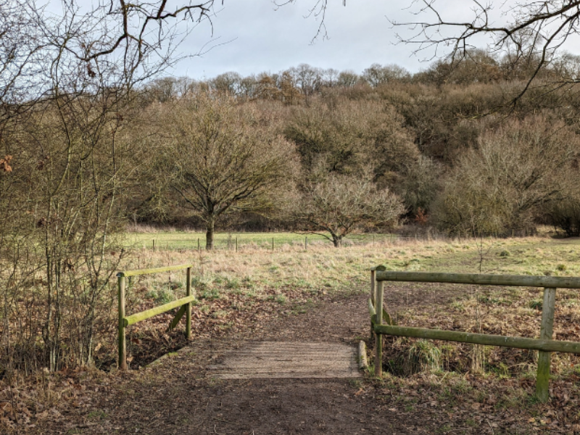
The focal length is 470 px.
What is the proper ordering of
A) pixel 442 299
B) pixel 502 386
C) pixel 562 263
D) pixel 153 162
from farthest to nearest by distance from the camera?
pixel 562 263 → pixel 442 299 → pixel 153 162 → pixel 502 386

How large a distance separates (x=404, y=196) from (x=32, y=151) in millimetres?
38485

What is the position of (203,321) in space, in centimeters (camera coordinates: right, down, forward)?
(-165, 199, 915)

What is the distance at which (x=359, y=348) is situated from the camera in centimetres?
672

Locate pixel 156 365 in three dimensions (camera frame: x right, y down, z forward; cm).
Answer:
(-179, 200, 649)

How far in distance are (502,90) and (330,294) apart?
1130 inches

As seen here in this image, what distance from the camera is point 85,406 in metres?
5.13

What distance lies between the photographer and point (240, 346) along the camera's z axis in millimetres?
7444

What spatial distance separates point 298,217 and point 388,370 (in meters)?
22.7

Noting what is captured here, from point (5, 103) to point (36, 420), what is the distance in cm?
339

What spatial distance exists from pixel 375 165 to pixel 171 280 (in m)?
32.7

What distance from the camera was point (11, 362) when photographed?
5805 mm

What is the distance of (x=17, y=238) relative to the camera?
576 centimetres

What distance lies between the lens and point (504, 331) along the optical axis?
24.9 ft

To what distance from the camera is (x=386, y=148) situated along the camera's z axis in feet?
144

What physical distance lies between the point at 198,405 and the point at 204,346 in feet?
8.33

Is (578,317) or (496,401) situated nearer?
(496,401)

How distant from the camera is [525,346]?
454 centimetres

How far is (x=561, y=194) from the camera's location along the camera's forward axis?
33.3 meters

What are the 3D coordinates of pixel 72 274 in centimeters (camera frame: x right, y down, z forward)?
(-280, 74, 628)

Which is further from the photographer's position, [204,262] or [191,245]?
[191,245]

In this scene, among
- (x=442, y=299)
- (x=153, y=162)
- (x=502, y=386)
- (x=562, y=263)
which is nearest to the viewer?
(x=502, y=386)

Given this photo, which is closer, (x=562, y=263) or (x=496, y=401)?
(x=496, y=401)
